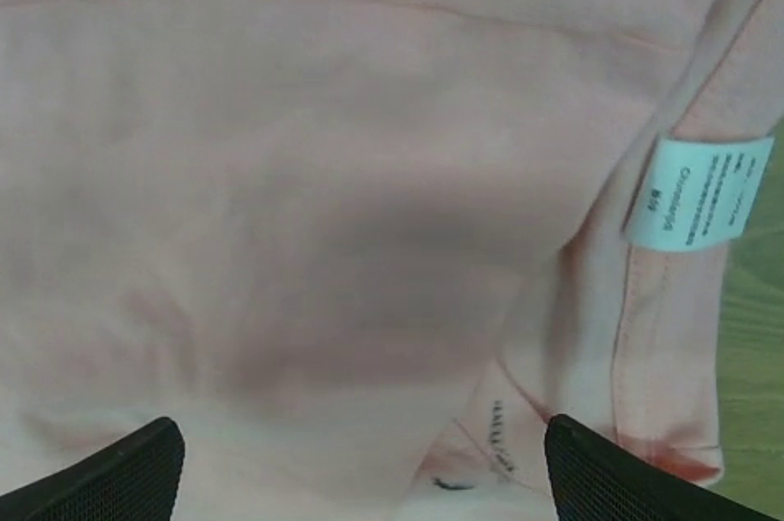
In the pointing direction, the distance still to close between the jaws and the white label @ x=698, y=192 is 4.3cm.
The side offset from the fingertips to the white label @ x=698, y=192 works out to 7.9cm right.
